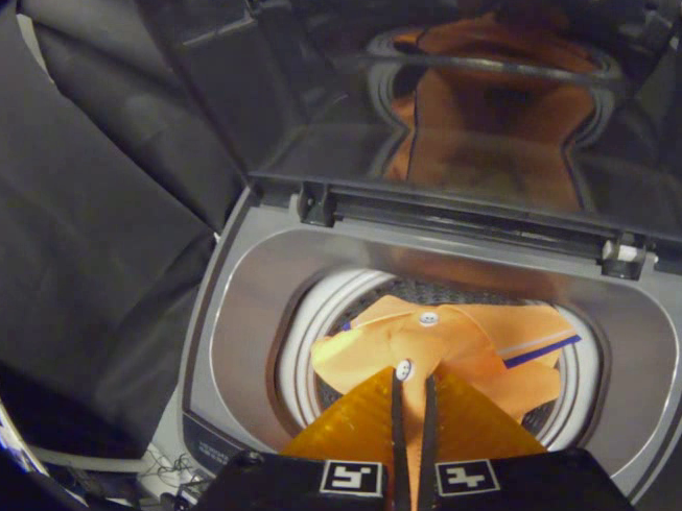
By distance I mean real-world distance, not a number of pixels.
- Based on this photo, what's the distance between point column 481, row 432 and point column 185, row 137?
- ~87.9 cm
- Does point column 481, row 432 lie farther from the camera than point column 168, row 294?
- no
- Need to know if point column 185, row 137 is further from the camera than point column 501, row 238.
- yes
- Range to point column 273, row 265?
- ~27.1 cm
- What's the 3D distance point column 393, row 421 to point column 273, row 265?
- ~18.8 cm
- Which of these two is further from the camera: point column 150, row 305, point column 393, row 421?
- point column 150, row 305
